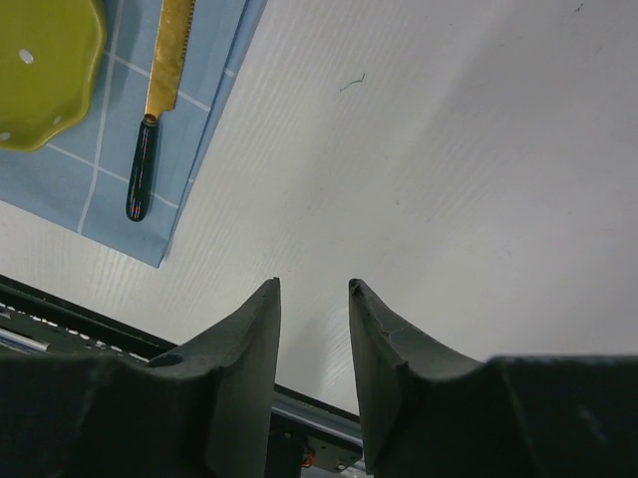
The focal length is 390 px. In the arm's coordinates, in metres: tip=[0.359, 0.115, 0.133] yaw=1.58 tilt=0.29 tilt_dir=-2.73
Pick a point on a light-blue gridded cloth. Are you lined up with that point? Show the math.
Light-blue gridded cloth: at (72, 181)
Spot straight below the gripper: (336, 155)
Gap right in the image ≈ -0.192 m
Gap up in the image ≈ -0.031 m
Image right, in the arm's axes = (cos(yaw), sin(yaw)) = (cos(1.58), sin(1.58)) = (-0.009, 1.000)
Image up, in the arm's axes = (-sin(yaw), cos(yaw)) = (-1.000, -0.009)
Move = gap right × image right + gap up × image up = -0.192 × (-0.009, 1.000) + (-0.031) × (-1.000, -0.009) = (0.033, -0.192) m
Goal = tip + move = (0.359, 0.115) + (0.033, -0.192) = (0.392, -0.077) m
Length of the move = √(0.033² + (-0.192)²) = 0.195 m
Lined up (within 0.02 m)? 0.195 ≥ 0.02, so no
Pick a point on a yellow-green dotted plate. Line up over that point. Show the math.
Yellow-green dotted plate: at (52, 39)
Spot straight below the gripper: (336, 155)
Gap right in the image ≈ -0.160 m
Gap up in the image ≈ 0.064 m
Image right, in the arm's axes = (cos(yaw), sin(yaw)) = (cos(1.58), sin(1.58)) = (-0.009, 1.000)
Image up, in the arm's axes = (-sin(yaw), cos(yaw)) = (-1.000, -0.009)
Move = gap right × image right + gap up × image up = -0.160 × (-0.009, 1.000) + 0.064 × (-1.000, -0.009) = (-0.063, -0.161) m
Goal = tip + move = (0.359, 0.115) + (-0.063, -0.161) = (0.296, -0.046) m
Length of the move = √((-0.063)² + (-0.161)²) = 0.173 m
Lined up before moving (within 0.02 m)? 0.173 ≥ 0.02, so no
